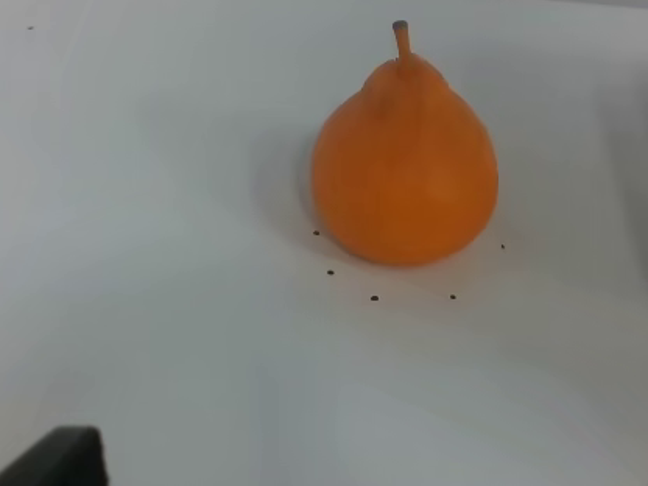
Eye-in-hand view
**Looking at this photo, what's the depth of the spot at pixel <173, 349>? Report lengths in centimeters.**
36.8 centimeters

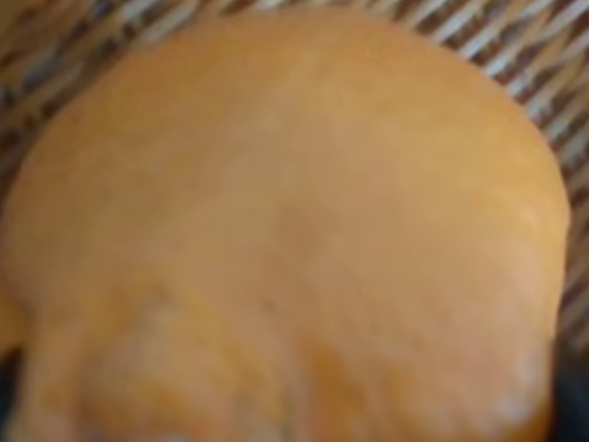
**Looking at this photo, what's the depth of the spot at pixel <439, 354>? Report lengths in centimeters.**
9.0 centimeters

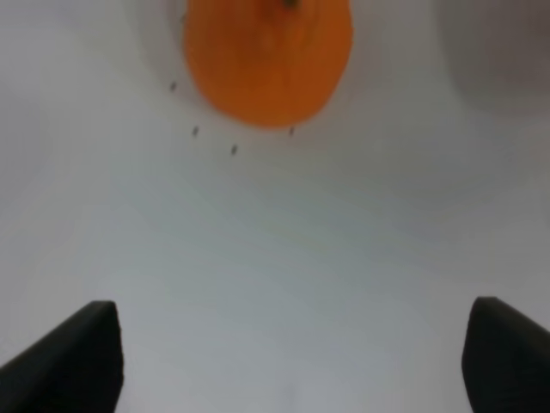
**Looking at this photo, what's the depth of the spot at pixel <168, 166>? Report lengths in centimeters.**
28.5 centimeters

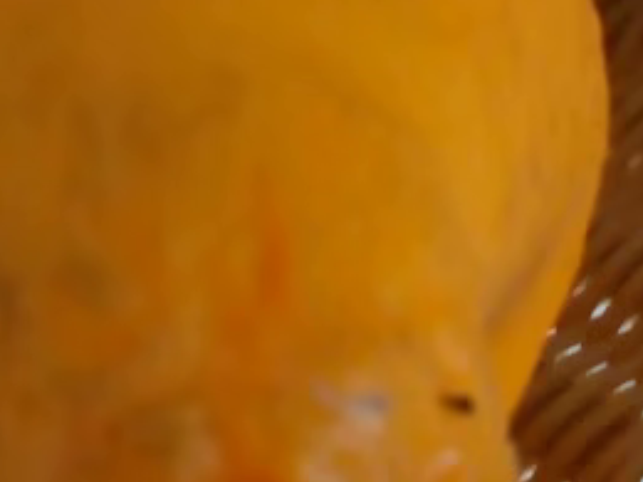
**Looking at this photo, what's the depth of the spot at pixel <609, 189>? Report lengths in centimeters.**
23.0 centimeters

